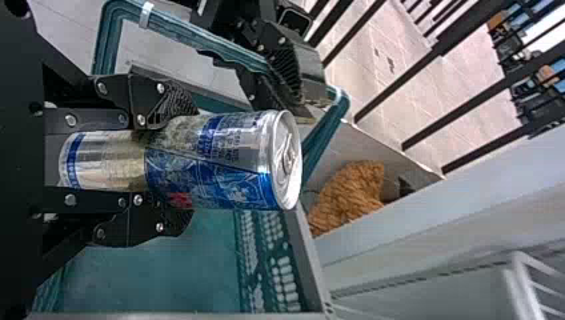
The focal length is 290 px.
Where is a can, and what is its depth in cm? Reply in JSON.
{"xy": [219, 162], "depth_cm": 13.5}
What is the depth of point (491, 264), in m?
0.270
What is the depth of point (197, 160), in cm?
13.9
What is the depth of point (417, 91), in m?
1.723
